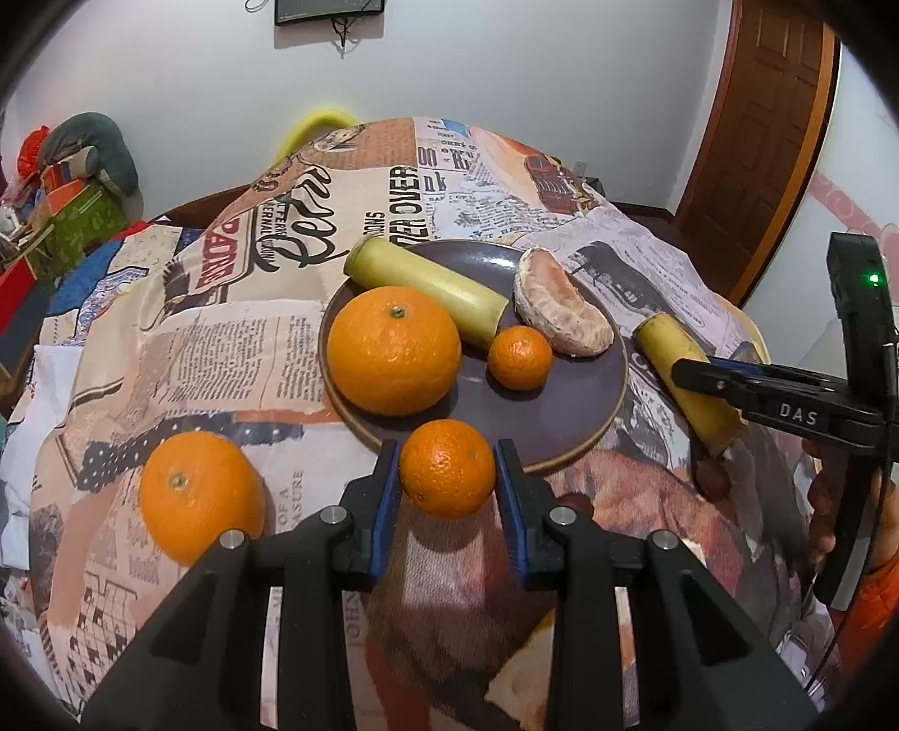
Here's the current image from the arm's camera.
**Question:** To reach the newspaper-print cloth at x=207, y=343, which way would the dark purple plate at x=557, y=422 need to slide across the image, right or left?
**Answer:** Left.

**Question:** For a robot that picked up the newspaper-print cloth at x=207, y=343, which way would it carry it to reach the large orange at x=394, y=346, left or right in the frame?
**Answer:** Right.

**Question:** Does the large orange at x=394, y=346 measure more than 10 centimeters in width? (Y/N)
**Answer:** N.

